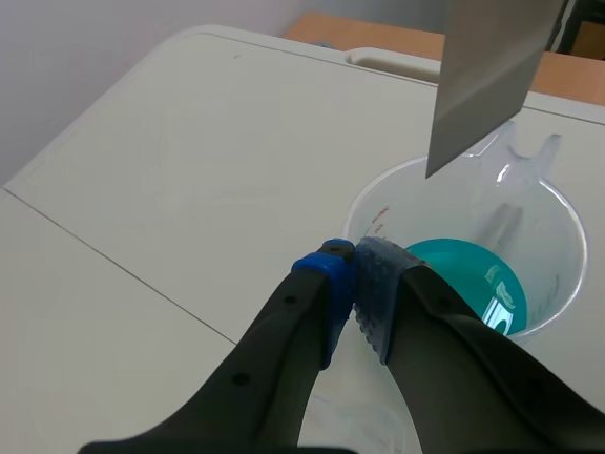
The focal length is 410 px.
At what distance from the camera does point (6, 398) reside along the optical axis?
288 millimetres

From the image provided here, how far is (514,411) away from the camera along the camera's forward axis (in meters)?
0.060

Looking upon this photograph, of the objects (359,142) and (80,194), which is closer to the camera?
(359,142)

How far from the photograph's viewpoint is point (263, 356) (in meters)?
0.075

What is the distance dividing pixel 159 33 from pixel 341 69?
362mm

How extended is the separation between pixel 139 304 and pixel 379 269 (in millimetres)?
246

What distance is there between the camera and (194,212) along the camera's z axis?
1.133ft

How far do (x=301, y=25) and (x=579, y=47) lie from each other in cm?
55.9

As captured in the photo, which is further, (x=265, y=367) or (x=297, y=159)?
(x=297, y=159)

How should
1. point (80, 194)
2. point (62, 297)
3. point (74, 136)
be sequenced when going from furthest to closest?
point (74, 136) > point (80, 194) > point (62, 297)

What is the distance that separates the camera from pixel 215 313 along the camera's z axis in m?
0.288

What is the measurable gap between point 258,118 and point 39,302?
0.793 ft

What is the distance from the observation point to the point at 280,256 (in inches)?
11.89

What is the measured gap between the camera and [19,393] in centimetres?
28.9

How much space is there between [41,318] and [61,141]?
0.208 m

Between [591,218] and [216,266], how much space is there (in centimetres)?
25.8

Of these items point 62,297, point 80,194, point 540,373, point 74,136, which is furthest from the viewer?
point 74,136

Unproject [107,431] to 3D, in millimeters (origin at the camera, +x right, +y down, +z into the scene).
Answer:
(-124, 130, 259)

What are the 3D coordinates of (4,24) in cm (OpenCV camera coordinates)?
(-33.8, -23.0, 48.9)

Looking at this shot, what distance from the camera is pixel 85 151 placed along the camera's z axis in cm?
42.3

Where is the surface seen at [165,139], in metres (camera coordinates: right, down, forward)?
(-0.132, -0.085, 0.407)

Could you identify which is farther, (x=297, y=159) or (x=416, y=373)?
(x=297, y=159)

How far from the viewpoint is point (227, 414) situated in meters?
0.062
